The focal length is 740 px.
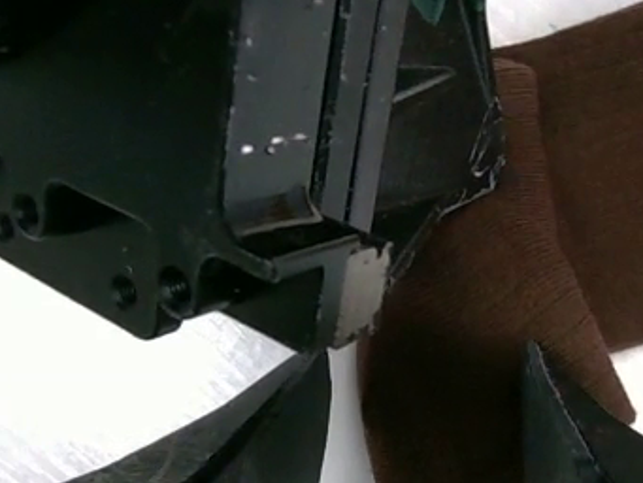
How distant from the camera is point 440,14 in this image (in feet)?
0.358

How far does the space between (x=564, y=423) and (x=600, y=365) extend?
53 mm

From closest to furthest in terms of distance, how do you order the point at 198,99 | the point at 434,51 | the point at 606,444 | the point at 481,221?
the point at 198,99 < the point at 606,444 < the point at 434,51 < the point at 481,221

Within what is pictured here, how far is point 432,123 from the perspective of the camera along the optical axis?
11.8 cm

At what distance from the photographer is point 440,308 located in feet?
0.491

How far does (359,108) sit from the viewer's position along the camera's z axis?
6.9 cm

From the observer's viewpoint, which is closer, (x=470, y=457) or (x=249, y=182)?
(x=249, y=182)

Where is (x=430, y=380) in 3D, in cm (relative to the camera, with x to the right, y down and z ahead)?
(2.3, 2.9, 15.2)

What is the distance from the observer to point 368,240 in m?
0.070

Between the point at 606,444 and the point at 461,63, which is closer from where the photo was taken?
the point at 606,444

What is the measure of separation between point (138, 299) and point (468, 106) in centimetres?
7.2

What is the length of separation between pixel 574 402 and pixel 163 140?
0.074 m

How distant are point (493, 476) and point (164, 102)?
117mm

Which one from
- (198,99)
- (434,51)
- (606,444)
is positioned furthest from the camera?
(434,51)

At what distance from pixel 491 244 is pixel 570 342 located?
26mm

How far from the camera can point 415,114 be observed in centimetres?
11.3

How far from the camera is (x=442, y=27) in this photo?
0.110 m

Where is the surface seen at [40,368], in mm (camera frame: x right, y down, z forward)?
(-62, 29, 178)

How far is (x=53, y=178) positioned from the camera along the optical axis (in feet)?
0.238

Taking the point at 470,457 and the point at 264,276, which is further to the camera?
the point at 470,457

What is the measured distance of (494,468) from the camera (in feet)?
0.490

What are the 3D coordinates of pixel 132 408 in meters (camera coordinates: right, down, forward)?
(-0.042, 0.038, 0.176)

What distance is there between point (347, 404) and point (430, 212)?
0.066 m
